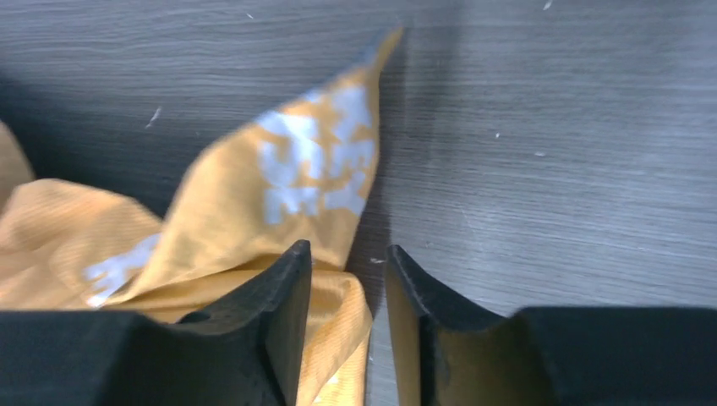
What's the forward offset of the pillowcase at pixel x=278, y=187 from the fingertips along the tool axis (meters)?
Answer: 0.036 m
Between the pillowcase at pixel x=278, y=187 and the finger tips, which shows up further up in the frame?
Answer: the pillowcase at pixel x=278, y=187
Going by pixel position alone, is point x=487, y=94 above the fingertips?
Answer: yes
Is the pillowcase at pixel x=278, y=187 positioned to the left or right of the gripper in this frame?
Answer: left
